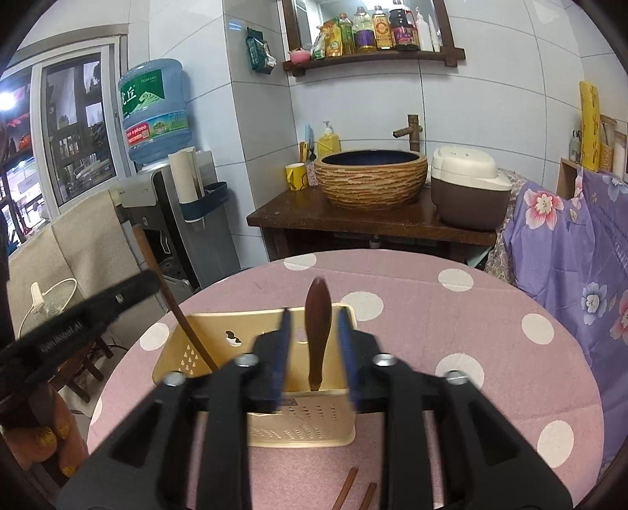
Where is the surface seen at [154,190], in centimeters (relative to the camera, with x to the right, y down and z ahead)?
(-49.7, -19.5, 61.2)

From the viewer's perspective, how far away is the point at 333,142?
0.960 metres

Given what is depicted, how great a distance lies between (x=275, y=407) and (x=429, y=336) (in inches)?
11.92

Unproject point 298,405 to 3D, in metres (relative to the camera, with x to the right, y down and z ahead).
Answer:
(-0.010, 0.090, 0.123)

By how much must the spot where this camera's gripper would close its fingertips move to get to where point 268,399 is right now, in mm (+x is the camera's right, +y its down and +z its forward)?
(-15, 8, -67)

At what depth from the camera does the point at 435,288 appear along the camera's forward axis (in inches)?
14.98

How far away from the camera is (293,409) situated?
127mm

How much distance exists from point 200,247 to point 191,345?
2.410 ft

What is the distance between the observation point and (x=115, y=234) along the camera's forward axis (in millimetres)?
738

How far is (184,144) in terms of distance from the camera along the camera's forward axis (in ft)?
2.378

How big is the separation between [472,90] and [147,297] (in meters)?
1.131

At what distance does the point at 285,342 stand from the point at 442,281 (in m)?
0.388

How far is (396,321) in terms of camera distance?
337 mm

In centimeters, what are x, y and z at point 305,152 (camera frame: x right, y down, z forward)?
(-4.0, -44.8, 101.1)

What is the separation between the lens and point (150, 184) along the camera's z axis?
1.960 ft

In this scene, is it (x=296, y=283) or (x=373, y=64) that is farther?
(x=373, y=64)

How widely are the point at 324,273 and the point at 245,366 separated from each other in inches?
15.62

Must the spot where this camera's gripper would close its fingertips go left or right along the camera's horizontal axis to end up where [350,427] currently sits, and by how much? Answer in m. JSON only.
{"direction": "right", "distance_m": 0.030}

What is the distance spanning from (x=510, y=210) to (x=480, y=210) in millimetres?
161

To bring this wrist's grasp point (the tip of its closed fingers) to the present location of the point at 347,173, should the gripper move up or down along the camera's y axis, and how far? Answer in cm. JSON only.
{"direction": "up", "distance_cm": 25.6}

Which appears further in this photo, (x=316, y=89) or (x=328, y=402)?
(x=316, y=89)

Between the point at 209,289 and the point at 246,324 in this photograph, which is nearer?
the point at 246,324

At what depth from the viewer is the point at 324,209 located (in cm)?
76.0

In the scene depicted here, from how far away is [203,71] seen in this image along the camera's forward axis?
62.2cm

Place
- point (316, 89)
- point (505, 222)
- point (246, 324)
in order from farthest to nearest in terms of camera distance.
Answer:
1. point (316, 89)
2. point (505, 222)
3. point (246, 324)

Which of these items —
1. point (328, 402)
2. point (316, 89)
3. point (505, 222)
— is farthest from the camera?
point (316, 89)

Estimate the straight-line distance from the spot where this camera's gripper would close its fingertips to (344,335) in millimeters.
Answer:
33
